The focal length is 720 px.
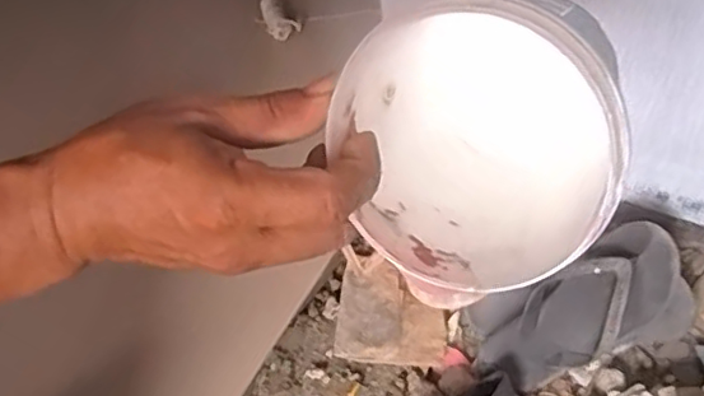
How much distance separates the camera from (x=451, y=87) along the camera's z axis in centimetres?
39.6

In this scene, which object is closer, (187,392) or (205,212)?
(205,212)

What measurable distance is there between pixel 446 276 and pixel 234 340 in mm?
612

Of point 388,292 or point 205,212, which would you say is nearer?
point 205,212

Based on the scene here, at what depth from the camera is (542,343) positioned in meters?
0.817

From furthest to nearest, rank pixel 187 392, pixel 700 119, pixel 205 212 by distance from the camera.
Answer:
pixel 187 392 > pixel 700 119 > pixel 205 212

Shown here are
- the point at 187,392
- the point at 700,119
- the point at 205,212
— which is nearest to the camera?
the point at 205,212

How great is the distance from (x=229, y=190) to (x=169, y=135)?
3.4cm

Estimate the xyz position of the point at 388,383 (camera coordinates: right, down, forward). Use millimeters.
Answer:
(44, 222, 852)

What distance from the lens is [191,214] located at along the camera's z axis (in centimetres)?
27.7

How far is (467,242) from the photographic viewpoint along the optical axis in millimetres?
328

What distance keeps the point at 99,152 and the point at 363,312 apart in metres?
0.640

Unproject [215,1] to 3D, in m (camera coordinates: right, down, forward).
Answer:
(-0.276, -0.398, 1.501)

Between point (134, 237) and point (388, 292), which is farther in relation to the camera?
point (388, 292)

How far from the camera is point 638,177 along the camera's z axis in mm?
848

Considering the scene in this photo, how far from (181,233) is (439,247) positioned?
11.2cm

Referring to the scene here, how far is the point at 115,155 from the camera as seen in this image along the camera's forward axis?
0.284m

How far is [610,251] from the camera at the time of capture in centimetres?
81.3

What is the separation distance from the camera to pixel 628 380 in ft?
2.671

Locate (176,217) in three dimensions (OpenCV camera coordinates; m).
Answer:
(-0.067, 0.008, 0.279)

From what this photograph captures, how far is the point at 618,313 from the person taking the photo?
2.555 feet

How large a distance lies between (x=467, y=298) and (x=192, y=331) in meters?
0.335

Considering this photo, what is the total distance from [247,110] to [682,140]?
2.040 feet
